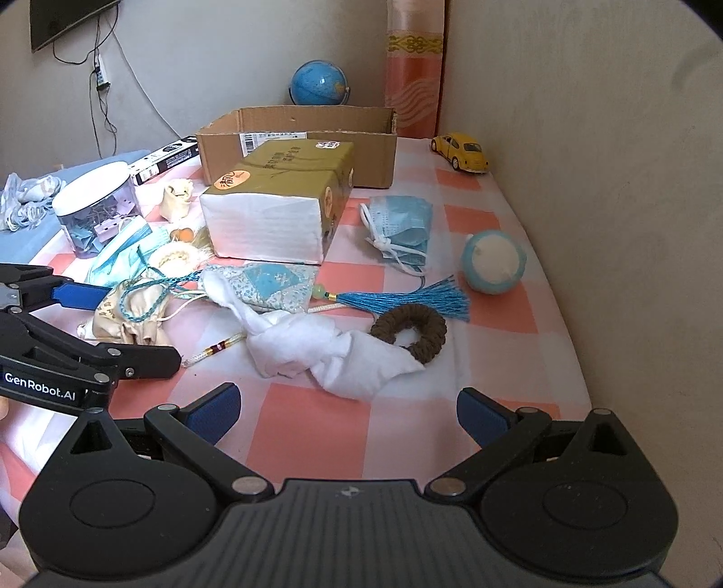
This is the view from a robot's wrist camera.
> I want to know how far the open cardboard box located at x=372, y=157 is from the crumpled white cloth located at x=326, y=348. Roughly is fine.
24 cm.
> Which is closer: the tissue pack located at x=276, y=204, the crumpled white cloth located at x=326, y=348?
The crumpled white cloth.
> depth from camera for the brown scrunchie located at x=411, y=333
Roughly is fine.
20 cm.
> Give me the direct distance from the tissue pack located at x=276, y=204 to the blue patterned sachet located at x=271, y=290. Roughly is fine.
6 cm.
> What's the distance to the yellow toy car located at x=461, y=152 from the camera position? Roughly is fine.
40 cm.
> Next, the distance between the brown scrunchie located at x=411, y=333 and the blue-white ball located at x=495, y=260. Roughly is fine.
7 cm.
